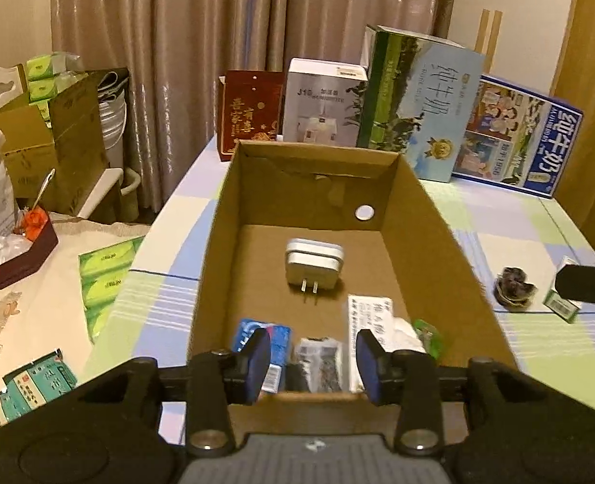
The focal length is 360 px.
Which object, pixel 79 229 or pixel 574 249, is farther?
pixel 79 229

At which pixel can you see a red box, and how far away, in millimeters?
(252, 112), 607 millimeters

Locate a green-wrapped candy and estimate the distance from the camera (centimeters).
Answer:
(427, 336), 30.9 centimeters

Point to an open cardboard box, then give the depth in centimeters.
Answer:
(449, 252), 31.1 centimeters

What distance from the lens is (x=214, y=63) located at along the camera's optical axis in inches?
54.14

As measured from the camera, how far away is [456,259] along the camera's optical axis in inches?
11.64

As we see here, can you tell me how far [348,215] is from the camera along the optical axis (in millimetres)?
499

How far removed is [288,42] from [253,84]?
948mm

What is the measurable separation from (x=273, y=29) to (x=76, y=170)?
0.92 meters

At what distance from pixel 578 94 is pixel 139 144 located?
5.622 ft

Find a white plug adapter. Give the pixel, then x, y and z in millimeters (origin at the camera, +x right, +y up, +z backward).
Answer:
(312, 267), at (16, -27, -379)

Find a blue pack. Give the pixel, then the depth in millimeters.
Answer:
(280, 343), 316 millimeters

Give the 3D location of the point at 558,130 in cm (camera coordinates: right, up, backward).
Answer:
(54.8, 24.1, -58.6)

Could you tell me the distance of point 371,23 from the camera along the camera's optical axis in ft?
4.09

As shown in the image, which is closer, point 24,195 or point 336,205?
point 336,205

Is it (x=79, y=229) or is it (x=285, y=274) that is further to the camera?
(x=79, y=229)

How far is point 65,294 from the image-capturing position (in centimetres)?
70.1

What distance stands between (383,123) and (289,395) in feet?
1.77

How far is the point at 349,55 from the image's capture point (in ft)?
4.35

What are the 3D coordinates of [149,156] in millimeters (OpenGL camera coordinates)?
(-711, 410, -1587)

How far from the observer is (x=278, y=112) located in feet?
2.01

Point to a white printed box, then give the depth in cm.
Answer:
[370,317], 29.5 cm

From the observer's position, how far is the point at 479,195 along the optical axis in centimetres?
65.3
